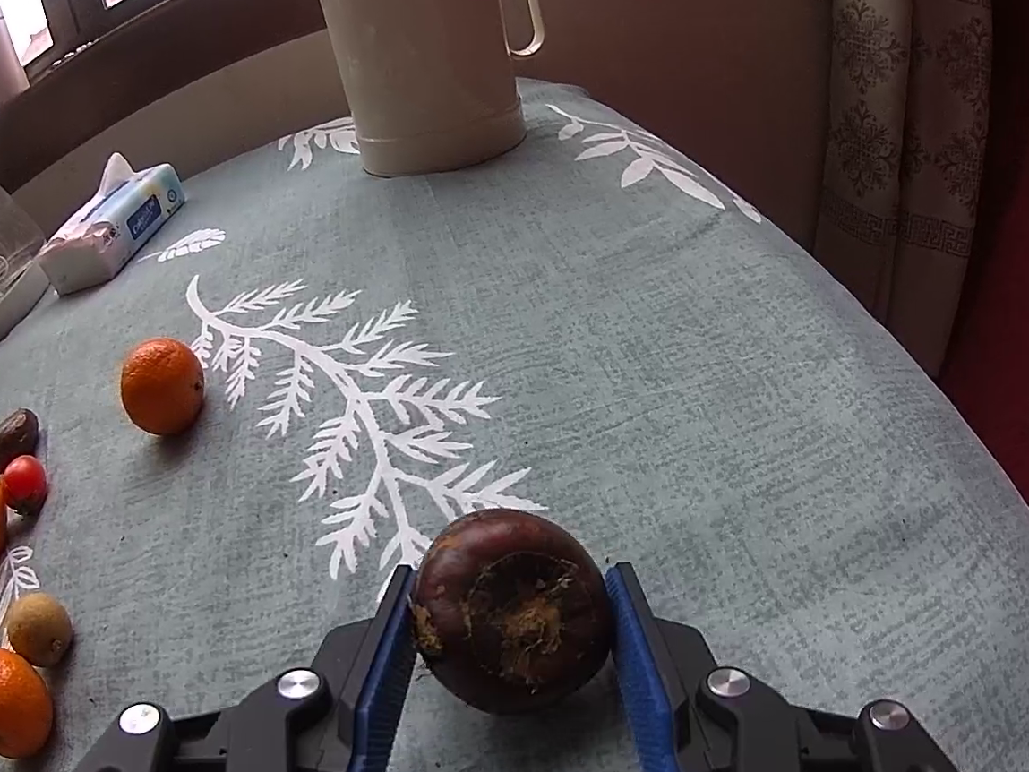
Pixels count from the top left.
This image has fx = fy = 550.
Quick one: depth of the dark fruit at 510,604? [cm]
10.1 cm.
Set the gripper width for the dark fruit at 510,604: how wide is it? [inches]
1.5 in.
